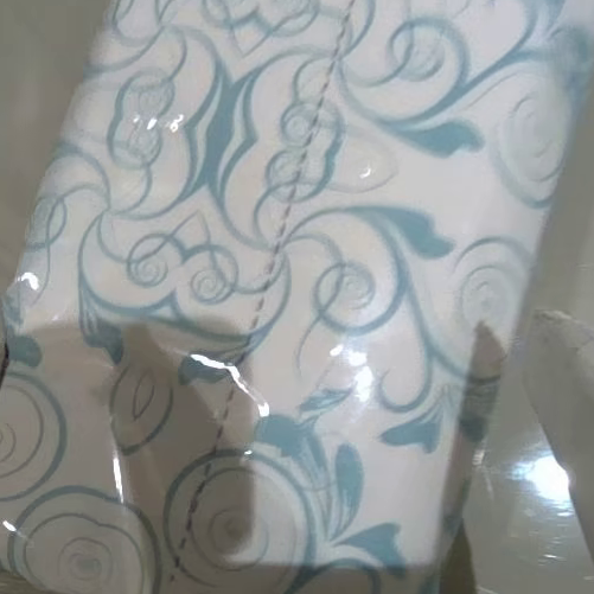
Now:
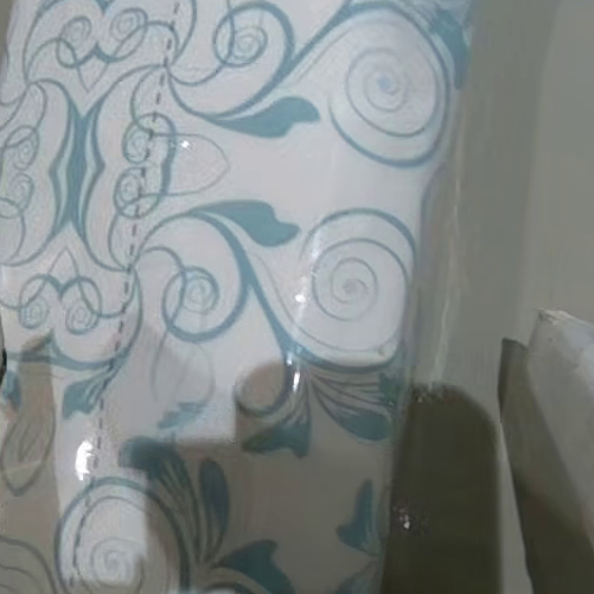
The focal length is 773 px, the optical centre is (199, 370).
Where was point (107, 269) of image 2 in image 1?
[248, 244]
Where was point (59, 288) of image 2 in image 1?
[184, 252]
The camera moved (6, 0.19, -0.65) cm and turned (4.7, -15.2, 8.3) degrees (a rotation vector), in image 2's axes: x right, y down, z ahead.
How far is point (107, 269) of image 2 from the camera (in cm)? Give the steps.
Match in image 1: (248, 244)
Lens distortion: small
Without the rotation = (248, 244) rotated by (-4.7, 15.2, -8.3) degrees = (445, 283)
Parallax in x = 445 - 107 = 338 px
Pixels from centre = 445 - 199 = 246 px
Depth = (focal length × move right - pixels from centre × move ahead) / parallax = (773 × 6 - 246 × (-0.65)) / 338 = (4638 - (-159.9)) / 338 = 4797.9 / 338 = 14.2 cm
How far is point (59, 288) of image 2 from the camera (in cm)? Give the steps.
Match in image 1: (184, 252)
Lens distortion: small
Without the rotation = (184, 252) rotated by (-4.7, 15.2, -8.3) degrees = (379, 302)
Parallax in x = 379 - 59 = 320 px
Pixels from centre = 379 - 199 = 180 px
Depth = (focal length × move right - pixels from centre × move ahead) / parallax = (773 × 6 - 180 × (-0.65)) / 320 = (4638 - (-117)) / 320 = 4755 / 320 = 14.9 cm
